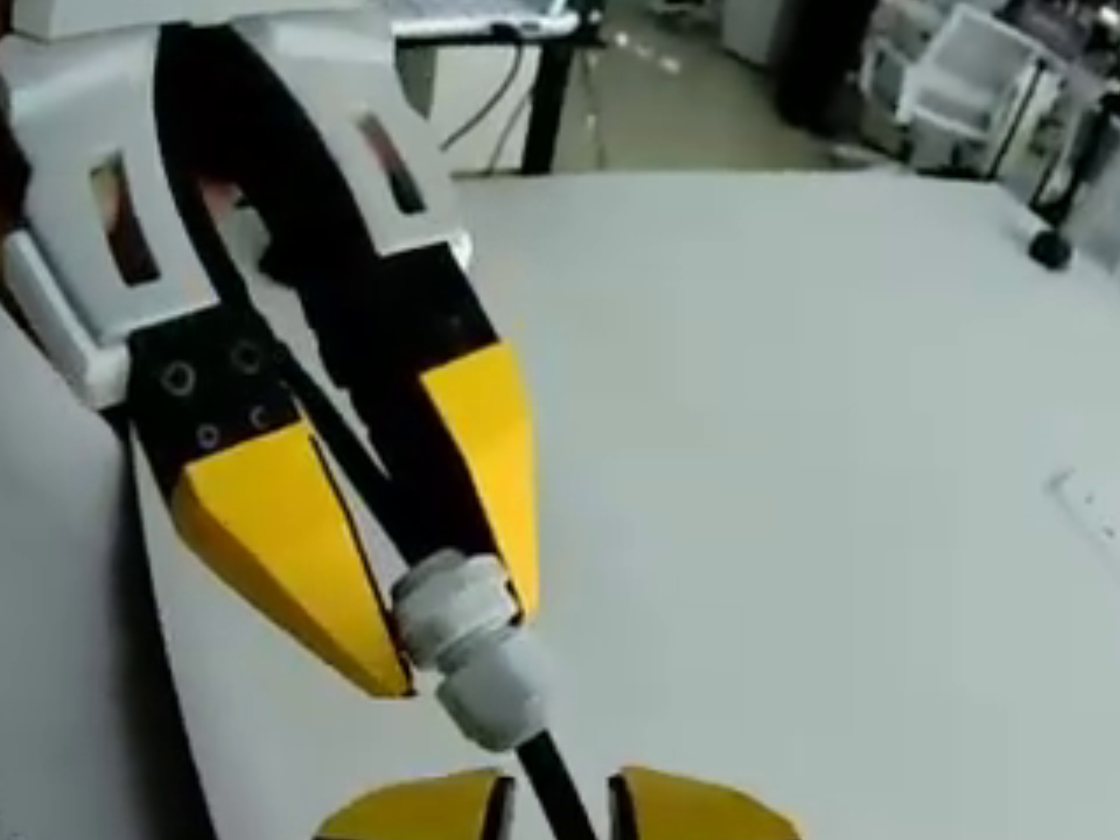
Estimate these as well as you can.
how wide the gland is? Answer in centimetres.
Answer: About 1.8 cm, judging by the image.
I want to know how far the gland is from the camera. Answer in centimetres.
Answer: The camera is 11.4 cm from the gland.
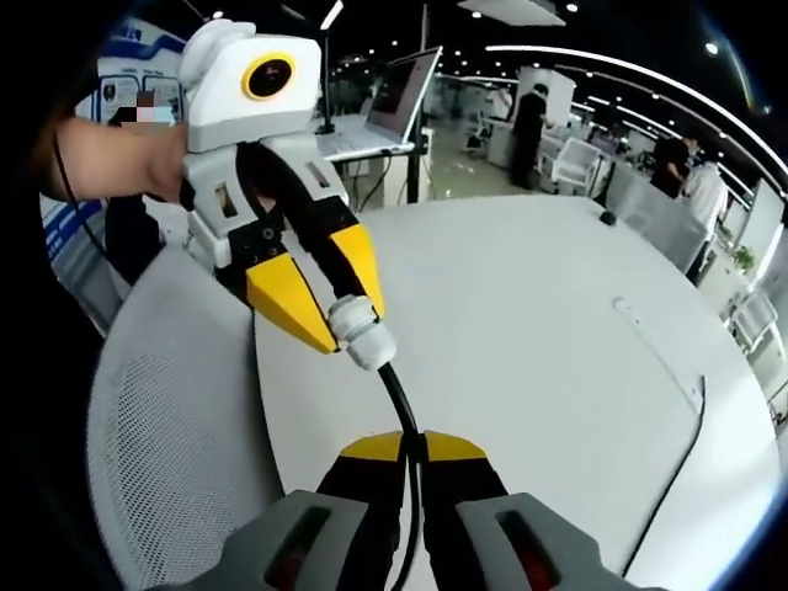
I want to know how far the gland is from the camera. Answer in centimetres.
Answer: The camera is 10.3 cm from the gland.
